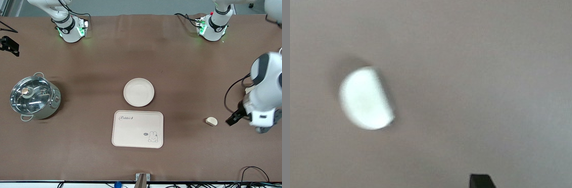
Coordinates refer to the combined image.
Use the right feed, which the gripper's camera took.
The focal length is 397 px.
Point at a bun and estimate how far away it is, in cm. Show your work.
Location: (368, 98)
Edges: (351, 71), (378, 129)
Span in pixels = √((378 − 351)² + (129 − 71)²) = 64 px
True span ≈ 6.5 cm
Distance from the camera = focal length × true span / span in pixels = 397 × 6.5 / 64 = 40.3 cm
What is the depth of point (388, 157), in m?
0.445
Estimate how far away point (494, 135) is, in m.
0.439
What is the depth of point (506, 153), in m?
0.440
